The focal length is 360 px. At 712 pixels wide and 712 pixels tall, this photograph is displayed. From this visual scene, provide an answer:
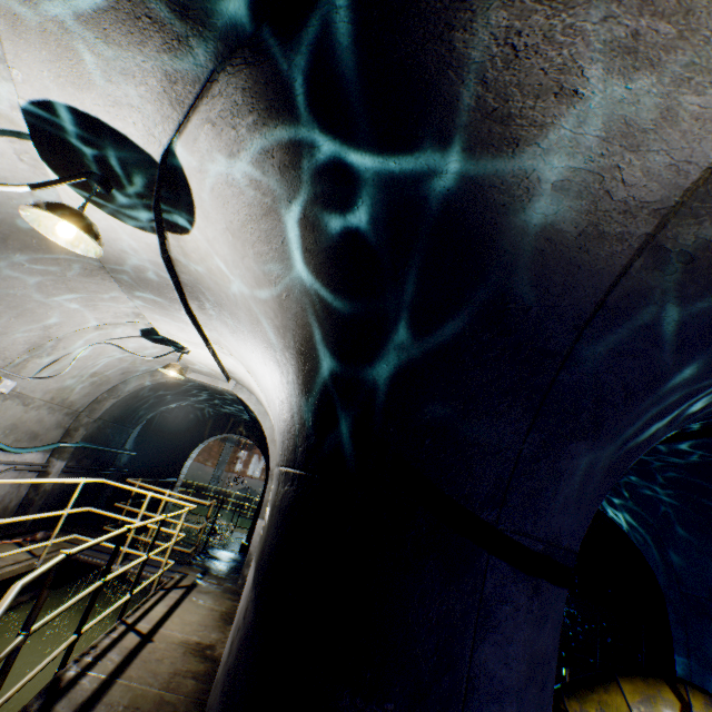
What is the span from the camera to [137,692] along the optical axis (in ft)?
10.9

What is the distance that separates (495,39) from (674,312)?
1.48 meters

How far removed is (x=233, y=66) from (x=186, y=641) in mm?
5879

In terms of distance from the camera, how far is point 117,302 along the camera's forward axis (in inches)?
201

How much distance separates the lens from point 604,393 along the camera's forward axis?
1931mm

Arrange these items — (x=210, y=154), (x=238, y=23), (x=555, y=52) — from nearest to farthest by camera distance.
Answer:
(x=555, y=52), (x=238, y=23), (x=210, y=154)

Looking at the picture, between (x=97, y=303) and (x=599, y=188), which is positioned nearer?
(x=599, y=188)

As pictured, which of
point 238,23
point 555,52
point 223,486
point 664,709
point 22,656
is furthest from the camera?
point 223,486

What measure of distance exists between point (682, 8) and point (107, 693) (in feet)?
18.6

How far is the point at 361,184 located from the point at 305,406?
59.6 inches

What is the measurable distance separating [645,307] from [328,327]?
1689mm

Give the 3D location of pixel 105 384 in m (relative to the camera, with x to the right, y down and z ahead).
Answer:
(-5.24, 0.59, 7.43)

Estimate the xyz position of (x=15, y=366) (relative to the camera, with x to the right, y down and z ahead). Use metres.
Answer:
(-5.11, 0.16, 5.34)

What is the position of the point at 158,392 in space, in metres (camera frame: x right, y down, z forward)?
(-5.17, 0.95, 9.33)

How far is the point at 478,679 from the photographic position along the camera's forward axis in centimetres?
180

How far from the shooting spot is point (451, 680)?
1.78m

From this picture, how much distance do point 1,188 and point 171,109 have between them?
1.51 metres

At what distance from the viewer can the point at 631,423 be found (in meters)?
2.09

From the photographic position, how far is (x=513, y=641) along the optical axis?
74.3 inches

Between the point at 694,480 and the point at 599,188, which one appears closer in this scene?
the point at 599,188

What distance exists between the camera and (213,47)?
154 centimetres

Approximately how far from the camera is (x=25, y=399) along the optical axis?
5906 millimetres

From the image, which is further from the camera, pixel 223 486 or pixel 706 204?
pixel 223 486
